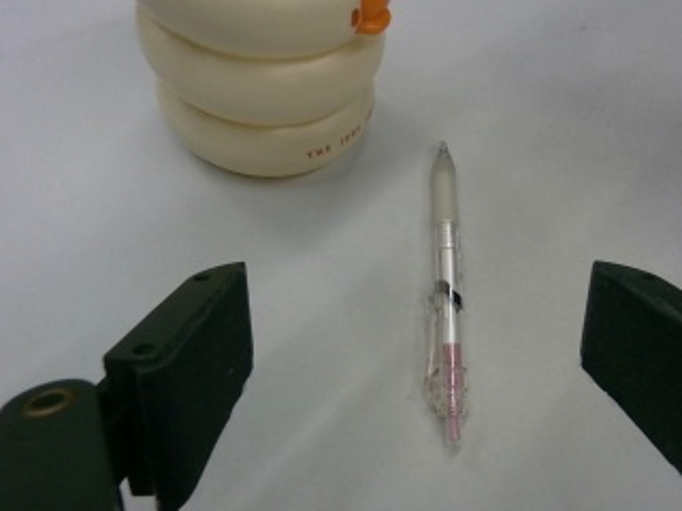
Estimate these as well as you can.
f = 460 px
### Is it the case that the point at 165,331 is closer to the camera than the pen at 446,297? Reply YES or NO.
YES

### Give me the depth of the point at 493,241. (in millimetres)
216 mm

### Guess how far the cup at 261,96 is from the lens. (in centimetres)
17.6 cm

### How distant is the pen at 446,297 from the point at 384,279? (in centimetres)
2.8 cm

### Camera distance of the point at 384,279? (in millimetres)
201 mm

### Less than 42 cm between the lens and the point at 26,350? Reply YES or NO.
YES

